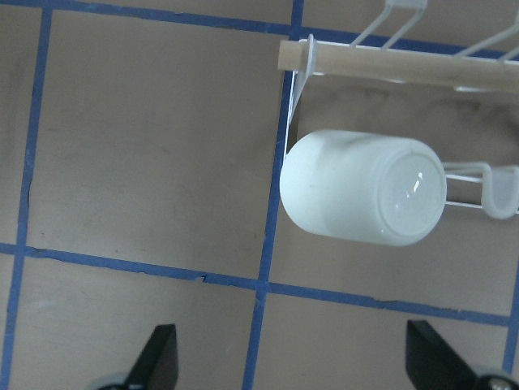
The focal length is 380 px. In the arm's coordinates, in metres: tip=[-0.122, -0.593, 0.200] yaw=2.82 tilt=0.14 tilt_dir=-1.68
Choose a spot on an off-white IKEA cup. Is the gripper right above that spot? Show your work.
Off-white IKEA cup: at (353, 186)
Spot straight below the gripper: (281, 262)
Gap right in the picture ≈ 0.037 m
Gap up in the picture ≈ 0.063 m
Picture right, in the arm's axes = (cos(yaw), sin(yaw)) = (cos(2.82), sin(2.82)) = (-0.949, 0.316)
Picture up, in the arm's axes = (-sin(yaw), cos(yaw)) = (-0.316, -0.949)
Move = gap right · picture right + gap up · picture up = 0.037 · (-0.949, 0.316) + 0.063 · (-0.316, -0.949) = (-0.055, -0.048) m
Target = tip + move = (-0.122, -0.593) + (-0.055, -0.048) = (-0.177, -0.641) m
Length of the move = √((-0.055)² + (-0.048)²) = 0.073 m
Lined up (within 0.02 m)? 0.073 ≥ 0.02, so no
